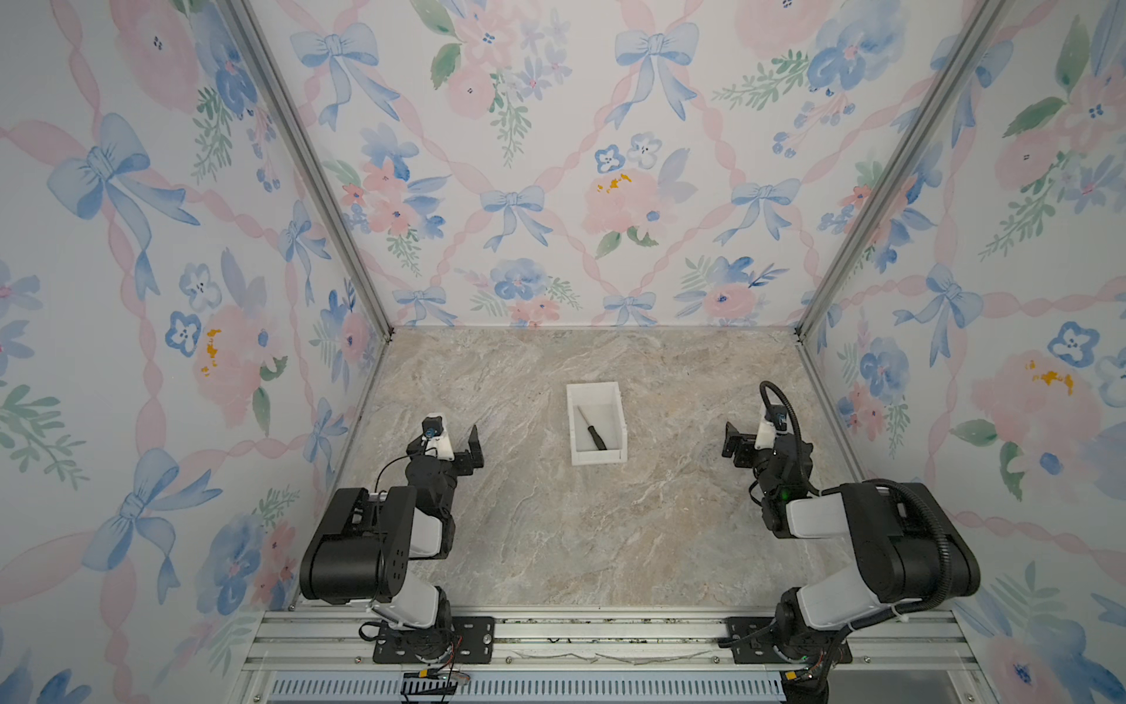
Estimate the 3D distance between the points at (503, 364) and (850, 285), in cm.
89.0
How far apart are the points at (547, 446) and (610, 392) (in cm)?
19.0
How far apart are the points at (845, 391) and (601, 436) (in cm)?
61.9
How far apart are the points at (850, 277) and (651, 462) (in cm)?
67.3
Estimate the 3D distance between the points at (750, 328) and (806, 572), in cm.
66.6
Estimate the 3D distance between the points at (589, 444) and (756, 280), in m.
0.615
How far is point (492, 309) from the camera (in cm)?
121.4
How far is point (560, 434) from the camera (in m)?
1.021
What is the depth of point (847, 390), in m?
1.076
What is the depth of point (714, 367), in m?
1.141
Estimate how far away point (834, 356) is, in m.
1.131
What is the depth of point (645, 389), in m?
1.101
